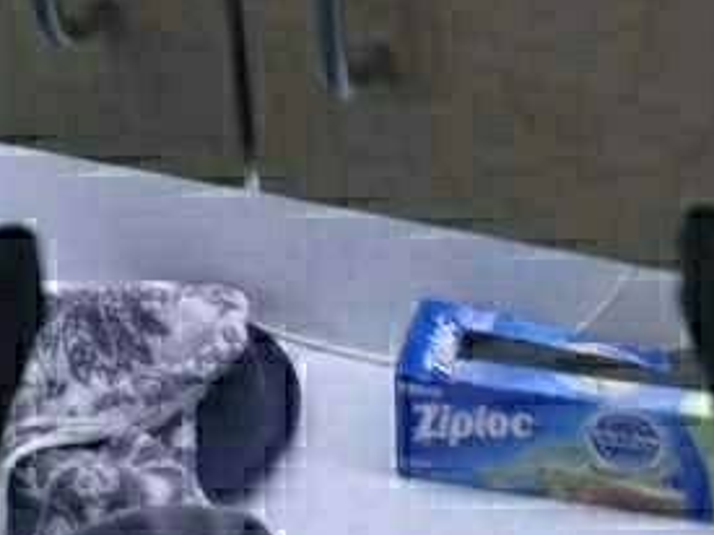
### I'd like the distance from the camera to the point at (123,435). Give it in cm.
75.3cm

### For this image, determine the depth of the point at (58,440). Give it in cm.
74.4cm

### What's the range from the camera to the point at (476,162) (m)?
0.392m

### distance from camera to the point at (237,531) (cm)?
71.3cm

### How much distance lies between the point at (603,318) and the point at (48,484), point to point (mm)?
259mm

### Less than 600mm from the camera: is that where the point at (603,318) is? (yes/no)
no

